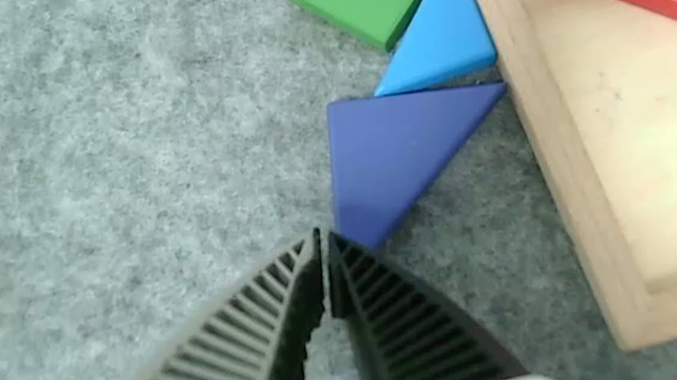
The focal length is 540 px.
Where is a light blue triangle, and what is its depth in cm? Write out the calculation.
Position in the image: (447, 43)
Edges: (411, 20), (493, 62)
Size in the image = sqrt((493 - 411)**2 + (62 - 20)**2) = 92 px
True size ~ 2.5 cm
Distance from the camera = focal length * true size / size in the image = 540 * 2.5 / 92 = 14.7 cm
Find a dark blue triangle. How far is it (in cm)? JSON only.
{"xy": [393, 143], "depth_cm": 13.9}
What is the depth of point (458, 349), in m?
0.089
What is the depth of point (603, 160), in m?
0.137
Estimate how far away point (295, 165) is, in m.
0.150
